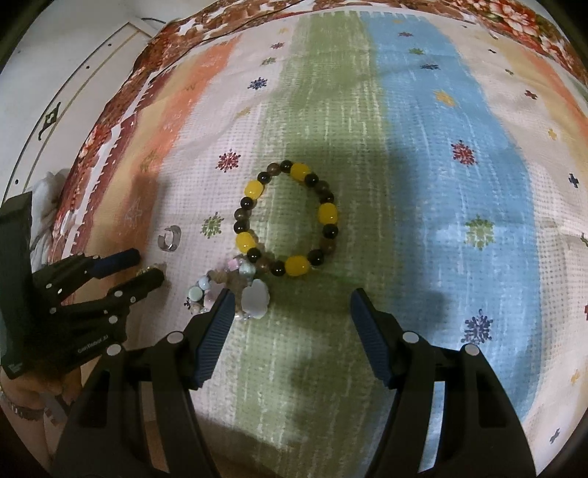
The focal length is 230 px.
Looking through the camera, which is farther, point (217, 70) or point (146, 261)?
point (217, 70)

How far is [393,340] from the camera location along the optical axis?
0.238 ft

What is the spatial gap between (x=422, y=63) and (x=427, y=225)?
0.194 m

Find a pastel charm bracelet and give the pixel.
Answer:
[235, 291]

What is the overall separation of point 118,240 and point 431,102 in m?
0.351

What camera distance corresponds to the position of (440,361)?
62mm

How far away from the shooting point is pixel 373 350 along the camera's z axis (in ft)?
0.260

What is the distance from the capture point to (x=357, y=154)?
0.150 m

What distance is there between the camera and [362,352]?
4.30 inches

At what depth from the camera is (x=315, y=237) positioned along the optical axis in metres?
0.140

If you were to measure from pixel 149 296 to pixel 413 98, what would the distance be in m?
0.289

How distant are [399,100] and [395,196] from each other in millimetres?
95

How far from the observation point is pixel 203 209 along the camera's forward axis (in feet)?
0.575

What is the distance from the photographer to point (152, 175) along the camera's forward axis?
217mm

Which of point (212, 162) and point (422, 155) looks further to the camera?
point (212, 162)

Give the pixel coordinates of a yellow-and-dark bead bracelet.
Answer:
[286, 221]

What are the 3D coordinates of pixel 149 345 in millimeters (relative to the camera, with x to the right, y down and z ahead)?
(-124, 93, 148)

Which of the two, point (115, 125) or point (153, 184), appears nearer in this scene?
point (153, 184)

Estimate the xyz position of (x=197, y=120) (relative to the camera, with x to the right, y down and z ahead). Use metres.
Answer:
(-0.114, -0.138, 0.223)
